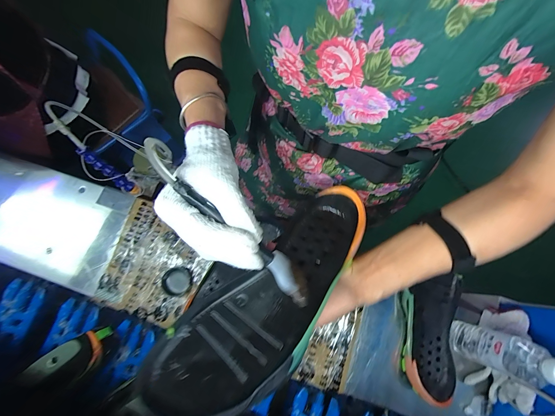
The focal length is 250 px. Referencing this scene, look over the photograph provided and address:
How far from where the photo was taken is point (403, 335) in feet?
1.771

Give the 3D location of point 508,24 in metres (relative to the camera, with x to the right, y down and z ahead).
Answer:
(0.122, -0.098, 0.135)

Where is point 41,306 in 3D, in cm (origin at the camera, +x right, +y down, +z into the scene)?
(-55.0, 22.9, 59.2)

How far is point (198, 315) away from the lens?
10.12 inches

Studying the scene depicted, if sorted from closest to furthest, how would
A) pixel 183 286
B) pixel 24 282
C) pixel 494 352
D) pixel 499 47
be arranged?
pixel 499 47 → pixel 494 352 → pixel 183 286 → pixel 24 282

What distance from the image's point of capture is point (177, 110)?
4.221 ft

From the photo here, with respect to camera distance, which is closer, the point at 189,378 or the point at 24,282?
the point at 189,378

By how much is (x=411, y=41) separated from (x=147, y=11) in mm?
1375

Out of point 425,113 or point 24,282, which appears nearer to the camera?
point 425,113

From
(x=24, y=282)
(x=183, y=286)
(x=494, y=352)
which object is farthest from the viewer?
(x=24, y=282)

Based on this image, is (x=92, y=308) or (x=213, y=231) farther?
(x=92, y=308)

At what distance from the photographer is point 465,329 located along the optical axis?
1.630ft

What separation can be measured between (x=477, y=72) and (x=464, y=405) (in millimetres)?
644

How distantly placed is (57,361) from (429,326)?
70.4 cm

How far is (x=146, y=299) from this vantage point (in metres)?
0.554

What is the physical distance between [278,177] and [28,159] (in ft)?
2.710

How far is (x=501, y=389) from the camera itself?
480mm

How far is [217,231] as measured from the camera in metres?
0.220

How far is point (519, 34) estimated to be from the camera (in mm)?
139

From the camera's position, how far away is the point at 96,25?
0.845 meters

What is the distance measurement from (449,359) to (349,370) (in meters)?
0.195

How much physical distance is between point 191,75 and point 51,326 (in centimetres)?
66.7

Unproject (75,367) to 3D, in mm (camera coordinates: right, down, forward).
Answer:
(-364, 288, 457)
